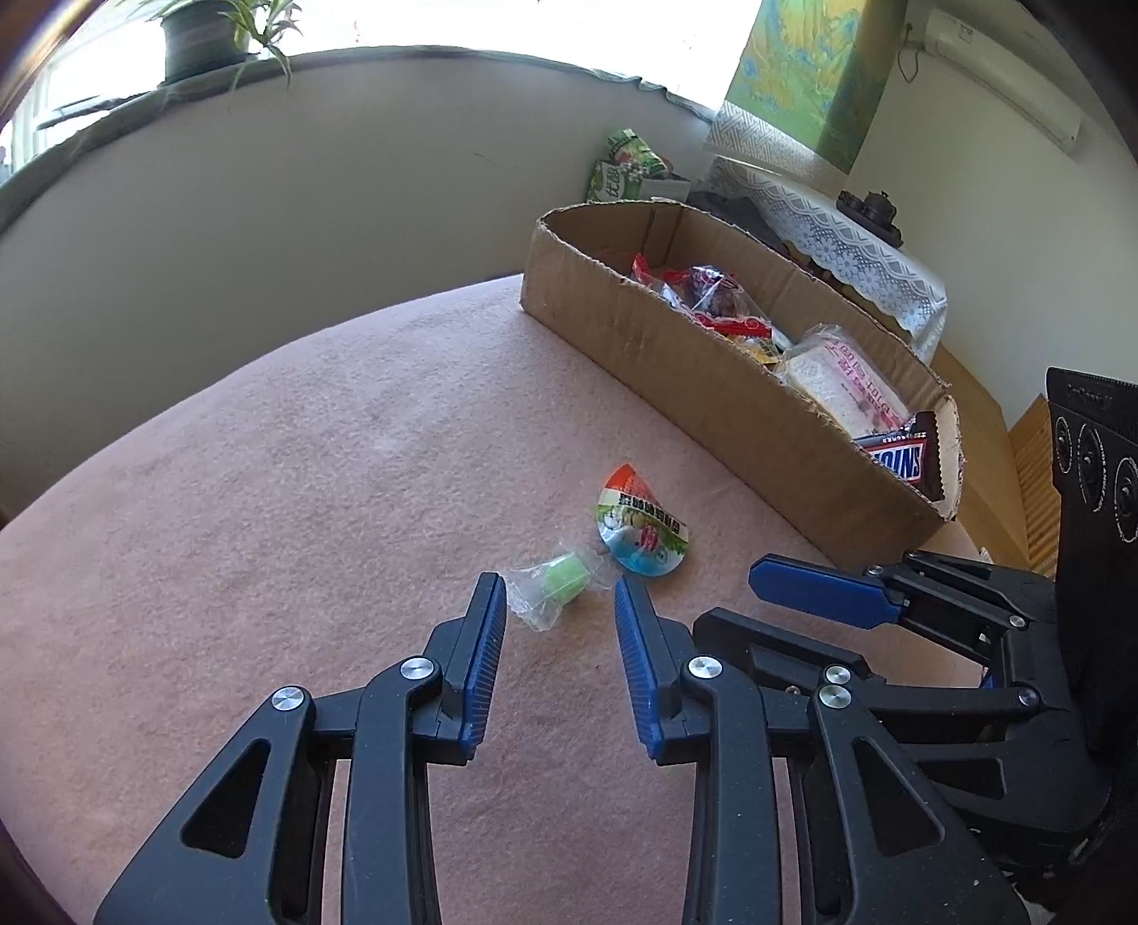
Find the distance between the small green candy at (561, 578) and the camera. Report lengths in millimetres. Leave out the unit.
142

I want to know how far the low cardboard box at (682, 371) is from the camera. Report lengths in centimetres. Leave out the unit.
19.1

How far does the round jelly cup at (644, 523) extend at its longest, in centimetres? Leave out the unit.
4.1

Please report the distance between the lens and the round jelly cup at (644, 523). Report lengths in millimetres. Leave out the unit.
157

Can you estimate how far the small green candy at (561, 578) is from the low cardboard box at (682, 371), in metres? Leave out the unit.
0.110

